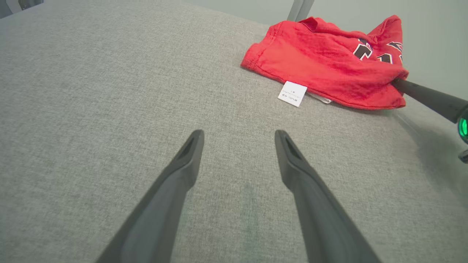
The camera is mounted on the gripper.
To grasp the white care label near (293,90), the gripper must open about 0.026 metres.
The distance from the white care label near (293,90) to the garment near (317,56) is 0.079 metres.
